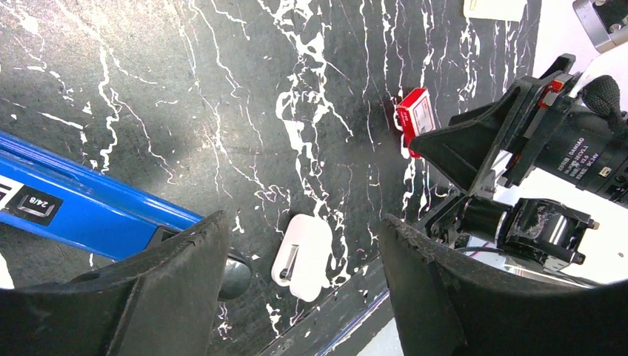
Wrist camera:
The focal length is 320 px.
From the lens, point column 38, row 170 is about 13 cm away.
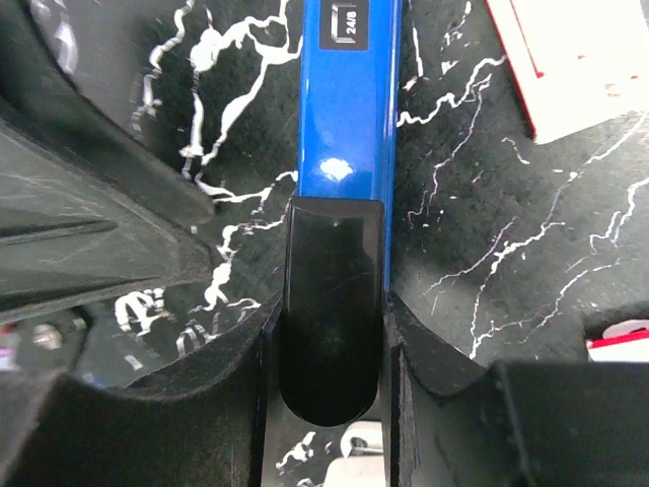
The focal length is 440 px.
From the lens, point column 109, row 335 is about 31 cm away.
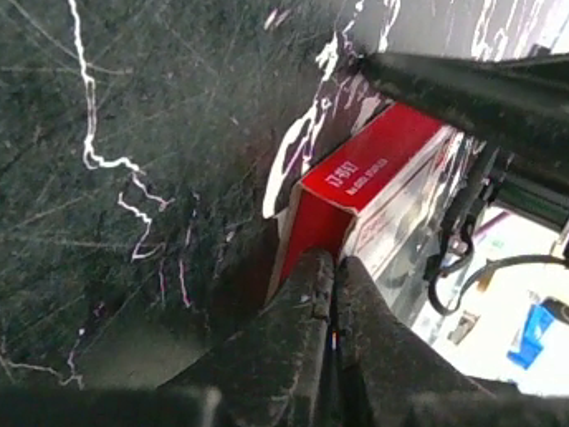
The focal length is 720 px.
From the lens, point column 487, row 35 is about 27 cm away.
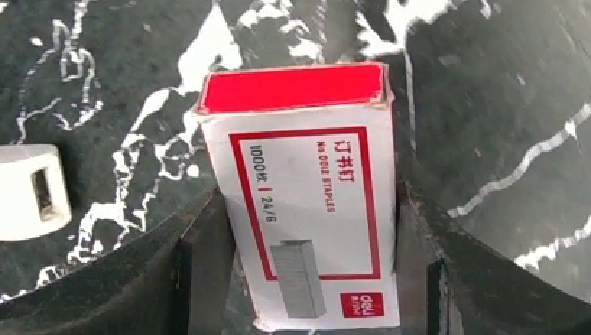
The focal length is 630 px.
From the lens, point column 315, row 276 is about 15 cm away.
